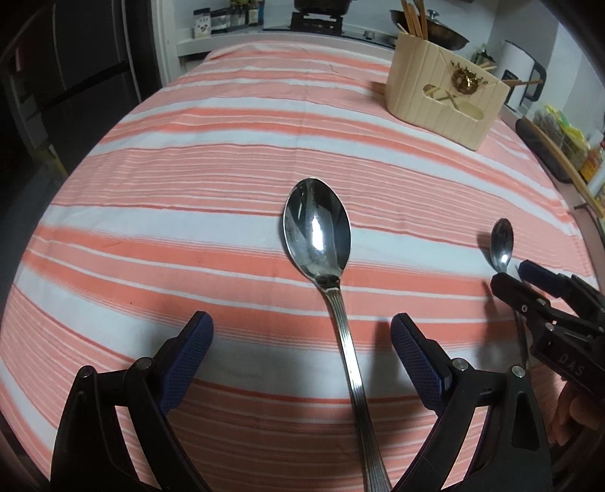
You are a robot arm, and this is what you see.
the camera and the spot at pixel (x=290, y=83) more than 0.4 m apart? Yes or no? no
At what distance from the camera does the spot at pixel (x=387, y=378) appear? 0.103 m
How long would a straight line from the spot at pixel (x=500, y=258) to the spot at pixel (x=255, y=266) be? 0.188 m
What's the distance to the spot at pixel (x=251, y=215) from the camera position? 0.150 m
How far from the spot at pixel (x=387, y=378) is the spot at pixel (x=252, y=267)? 0.097 m
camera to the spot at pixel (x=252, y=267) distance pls 0.131 m
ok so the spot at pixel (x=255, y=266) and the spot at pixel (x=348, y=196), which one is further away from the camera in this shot the spot at pixel (x=348, y=196)
